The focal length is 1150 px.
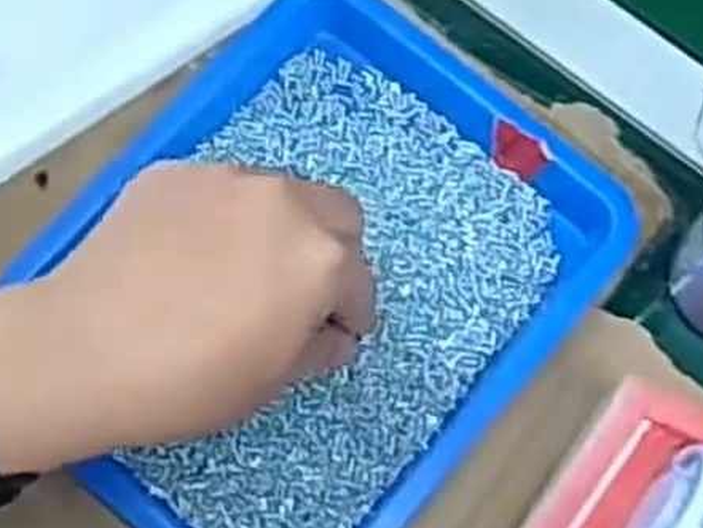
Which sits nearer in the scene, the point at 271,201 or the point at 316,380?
the point at 271,201

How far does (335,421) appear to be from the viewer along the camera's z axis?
0.434 meters

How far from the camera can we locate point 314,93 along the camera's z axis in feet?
1.586

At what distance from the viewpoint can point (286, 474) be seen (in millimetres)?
427

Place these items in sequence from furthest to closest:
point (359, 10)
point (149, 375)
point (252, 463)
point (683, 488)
point (359, 10)
point (252, 463)
point (683, 488)
point (149, 375)

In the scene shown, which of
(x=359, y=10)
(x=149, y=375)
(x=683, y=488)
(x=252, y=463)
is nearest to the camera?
(x=149, y=375)

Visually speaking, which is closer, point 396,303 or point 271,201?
point 271,201

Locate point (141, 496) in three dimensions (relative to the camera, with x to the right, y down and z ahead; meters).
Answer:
(-0.077, 0.085, 0.417)

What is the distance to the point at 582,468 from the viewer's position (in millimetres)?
398

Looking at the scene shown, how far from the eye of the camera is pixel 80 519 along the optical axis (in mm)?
428

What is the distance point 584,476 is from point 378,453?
77 millimetres

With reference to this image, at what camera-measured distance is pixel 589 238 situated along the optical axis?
458 mm

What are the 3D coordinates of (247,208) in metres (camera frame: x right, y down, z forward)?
(-0.032, -0.017, 0.361)

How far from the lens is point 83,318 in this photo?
333 millimetres

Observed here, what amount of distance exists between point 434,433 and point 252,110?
15.4cm

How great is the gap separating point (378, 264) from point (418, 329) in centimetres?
3.2

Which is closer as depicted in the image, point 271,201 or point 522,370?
point 271,201

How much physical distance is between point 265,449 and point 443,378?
0.238 feet

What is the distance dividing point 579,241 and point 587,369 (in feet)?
0.169

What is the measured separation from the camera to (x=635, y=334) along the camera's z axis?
45.4 centimetres

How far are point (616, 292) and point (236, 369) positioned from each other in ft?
0.652

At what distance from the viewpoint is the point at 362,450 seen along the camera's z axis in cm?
42.9

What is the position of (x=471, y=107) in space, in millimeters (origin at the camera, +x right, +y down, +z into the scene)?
(49, -64, 474)
